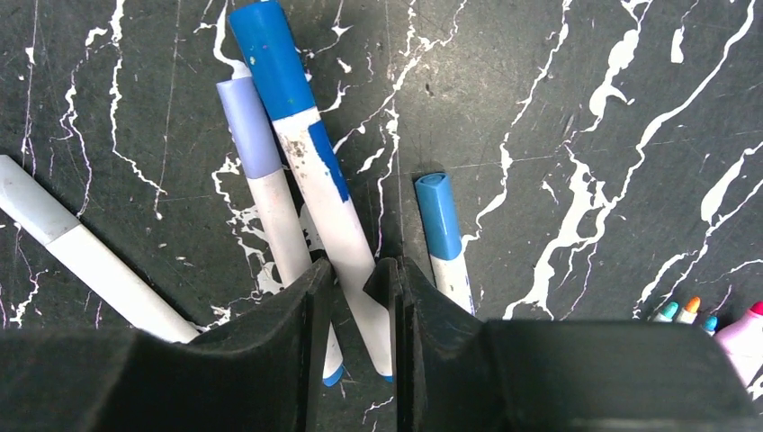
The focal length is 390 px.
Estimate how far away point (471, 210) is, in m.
0.149
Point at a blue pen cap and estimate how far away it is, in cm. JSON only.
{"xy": [258, 20], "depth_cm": 10.4}
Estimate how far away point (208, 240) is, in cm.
14.3
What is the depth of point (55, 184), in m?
0.131
